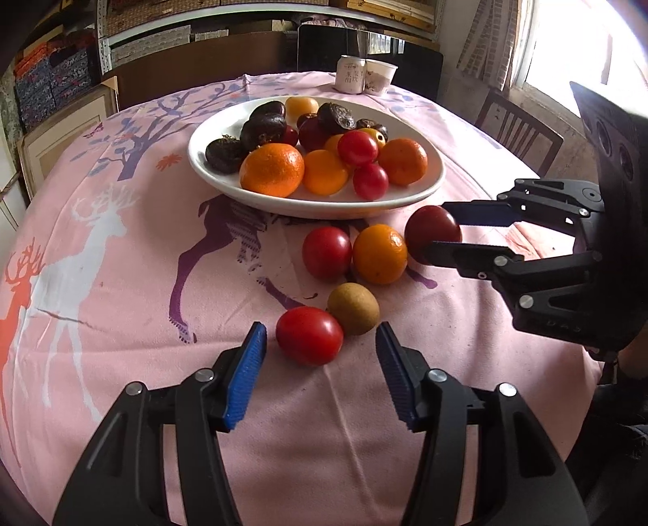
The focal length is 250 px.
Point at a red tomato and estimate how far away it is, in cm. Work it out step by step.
Location: (327, 251)
Edge pixels: (327, 226), (327, 281)
Size in the image = 281 − 226 = 55 px
Physical size ≈ 3.3 cm
Depth = focal length × physical size ÷ size in the image = 250 × 3.3 ÷ 55 = 15.0 cm
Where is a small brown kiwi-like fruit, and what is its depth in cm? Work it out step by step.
Location: (352, 304)
Edge pixels: (338, 286), (370, 329)
Size in the image = √((370 − 338)² + (329 − 286)²) = 54 px
Physical size ≈ 2.8 cm
Depth = focal length × physical size ÷ size in the image = 250 × 2.8 ÷ 54 = 13.0 cm
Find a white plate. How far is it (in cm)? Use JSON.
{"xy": [345, 205], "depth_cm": 14.7}
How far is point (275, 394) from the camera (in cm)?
11.3
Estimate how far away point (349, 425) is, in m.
0.105
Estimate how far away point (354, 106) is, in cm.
29.5
